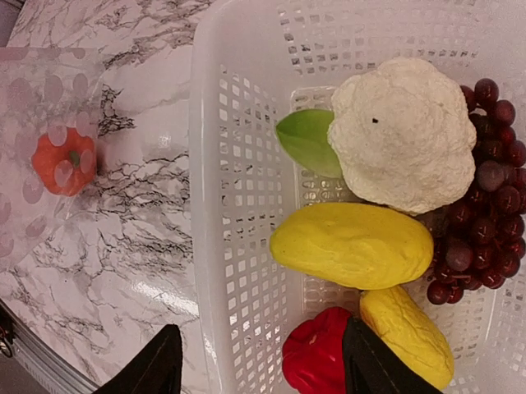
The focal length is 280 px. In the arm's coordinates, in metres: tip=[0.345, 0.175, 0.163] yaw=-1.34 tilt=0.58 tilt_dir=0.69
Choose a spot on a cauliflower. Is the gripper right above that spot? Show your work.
Cauliflower: at (403, 135)
Going straight down, the gripper lands at: (306, 263)
Error right in the picture ≈ 0.068 m
Error up in the picture ≈ 0.088 m
Picture right, in the arm's axes = (cos(yaw), sin(yaw)) = (cos(-1.34), sin(-1.34)) = (0.229, -0.973)
Picture up, in the arm's axes = (-sin(yaw), cos(yaw)) = (0.973, 0.229)
Move = error right · picture right + error up · picture up = 0.068 · (0.229, -0.973) + 0.088 · (0.973, 0.229) = (0.101, -0.046) m
Target = tip + move = (0.345, 0.175) + (0.101, -0.046) = (0.446, 0.129) m
Distance to move = √(0.101² + (-0.046)²) = 0.111 m
Lined up (within 0.02 m)? 0.111 ≥ 0.02, so no
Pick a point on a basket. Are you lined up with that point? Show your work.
Basket: at (273, 57)
Going straight down, the gripper lands at: (306, 263)
Error right in the picture ≈ -0.013 m
Error up in the picture ≈ 0.161 m
Picture right, in the arm's axes = (cos(yaw), sin(yaw)) = (cos(-1.34), sin(-1.34)) = (0.229, -0.973)
Picture up, in the arm's axes = (-sin(yaw), cos(yaw)) = (0.973, 0.229)
Move = error right · picture right + error up · picture up = -0.013 · (0.229, -0.973) + 0.161 · (0.973, 0.229) = (0.154, 0.050) m
Target = tip + move = (0.345, 0.175) + (0.154, 0.050) = (0.499, 0.225) m
Distance to move = √(0.154² + 0.050²) = 0.162 m
Lined up (within 0.02 m)? 0.162 ≥ 0.02, so no
